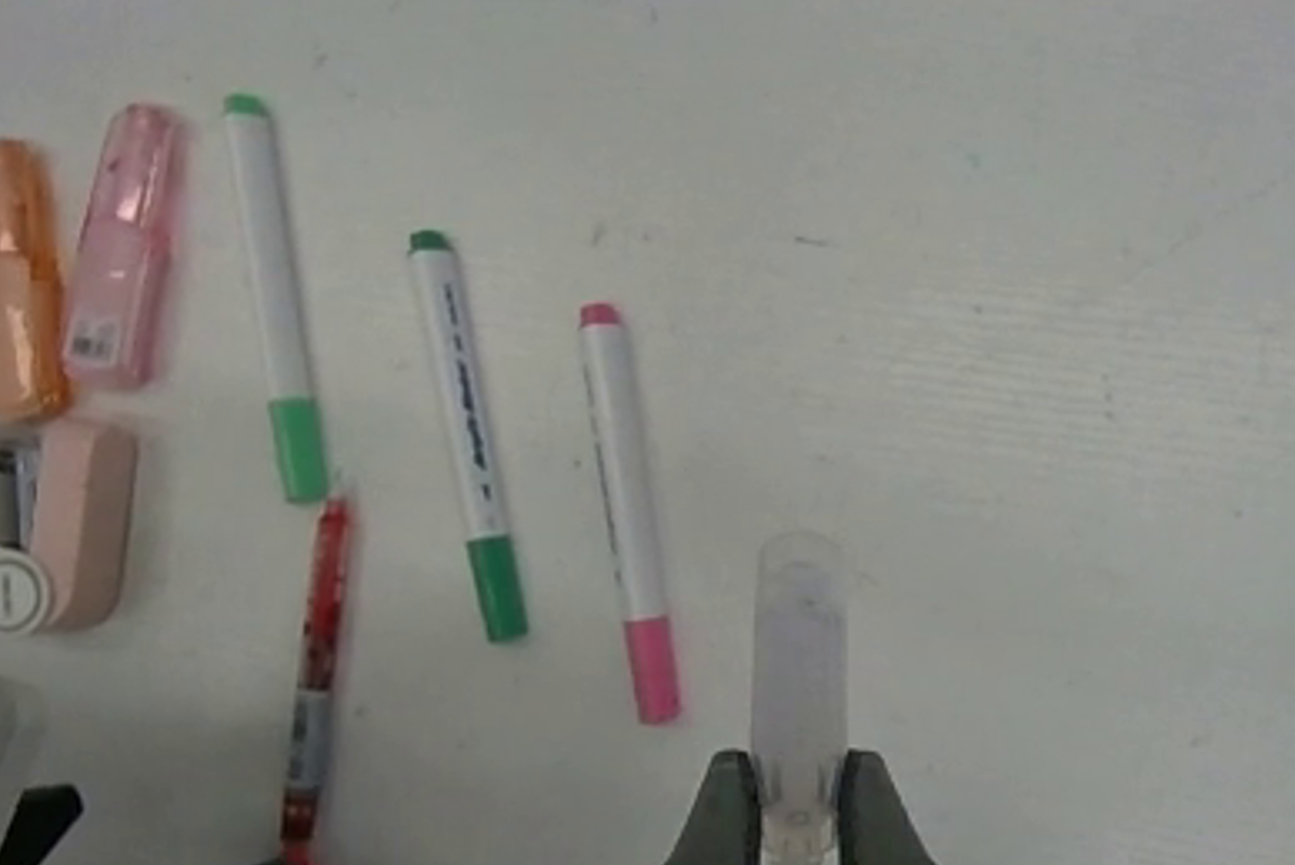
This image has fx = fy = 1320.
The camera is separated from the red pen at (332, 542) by 39.1cm.
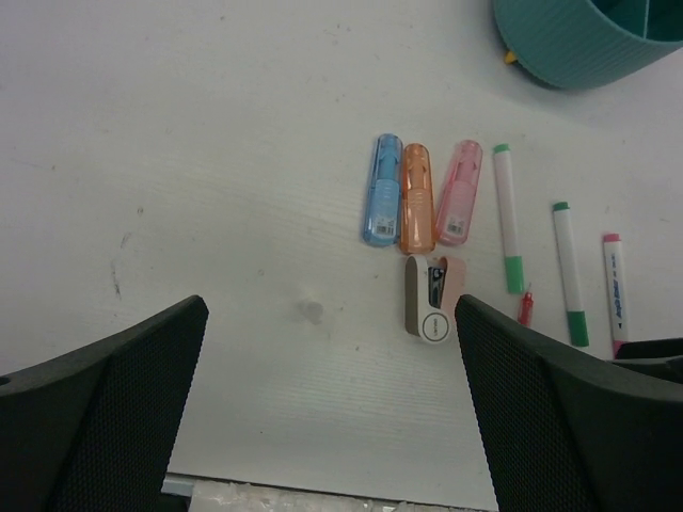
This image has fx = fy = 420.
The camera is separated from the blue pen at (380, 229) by 30.6cm.
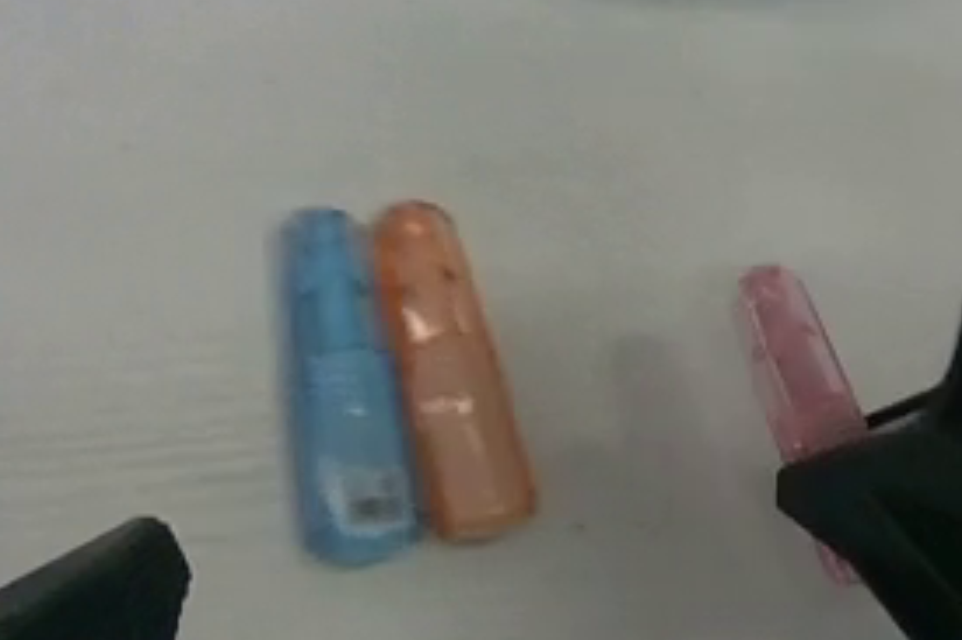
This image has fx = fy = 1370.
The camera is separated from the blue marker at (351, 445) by 31.8cm.
